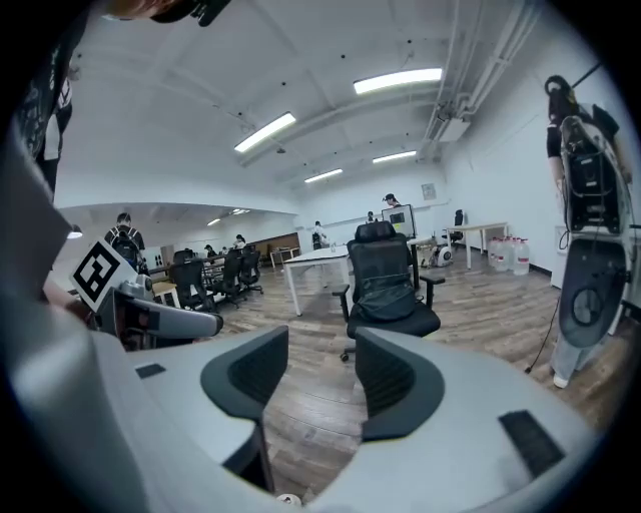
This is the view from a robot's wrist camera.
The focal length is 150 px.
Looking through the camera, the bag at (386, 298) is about 0.82 metres away.
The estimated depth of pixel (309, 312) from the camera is 2.04 metres.
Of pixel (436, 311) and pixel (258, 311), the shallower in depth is pixel (436, 311).
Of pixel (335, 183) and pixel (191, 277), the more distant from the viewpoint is pixel (335, 183).
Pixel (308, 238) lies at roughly 6.28 metres from the camera.
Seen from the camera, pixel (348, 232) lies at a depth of 5.75 metres.
